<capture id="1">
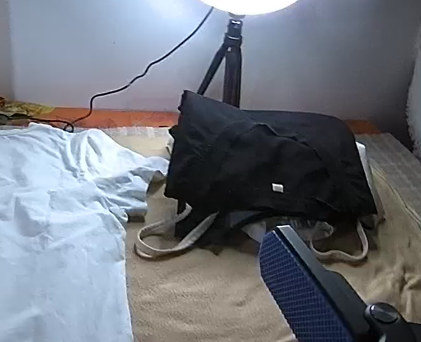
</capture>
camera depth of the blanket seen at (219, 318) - 37.1 cm.
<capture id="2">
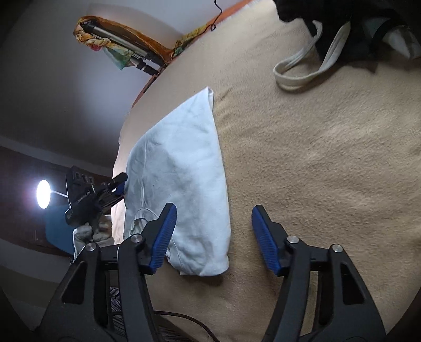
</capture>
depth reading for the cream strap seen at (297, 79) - 10.9 cm.
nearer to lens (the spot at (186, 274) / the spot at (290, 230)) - The spot at (290, 230).
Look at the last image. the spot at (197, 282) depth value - 14.6 cm.
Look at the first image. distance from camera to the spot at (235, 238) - 46.9 cm.
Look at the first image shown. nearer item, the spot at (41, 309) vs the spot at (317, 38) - The spot at (41, 309).
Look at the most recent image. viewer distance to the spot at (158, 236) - 8.3 cm.
